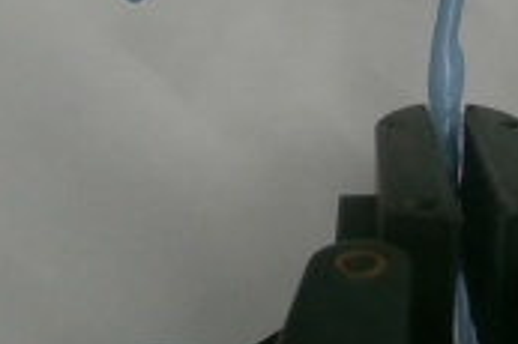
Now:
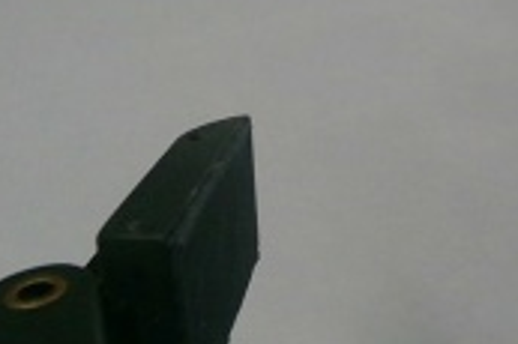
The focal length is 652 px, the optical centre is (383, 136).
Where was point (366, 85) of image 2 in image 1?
hidden
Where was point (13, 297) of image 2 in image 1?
on the gripper
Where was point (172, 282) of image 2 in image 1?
on the gripper
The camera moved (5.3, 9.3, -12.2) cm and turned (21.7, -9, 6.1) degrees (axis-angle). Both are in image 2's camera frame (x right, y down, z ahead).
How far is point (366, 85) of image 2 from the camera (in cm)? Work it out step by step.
Same point in image 1: hidden, so can't triangulate
Estimated depth ~ 22.3 cm
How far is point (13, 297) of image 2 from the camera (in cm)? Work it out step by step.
Same point in image 1: it moves with the camera, so can't triangulate
Estimated depth ~ 6.8 cm
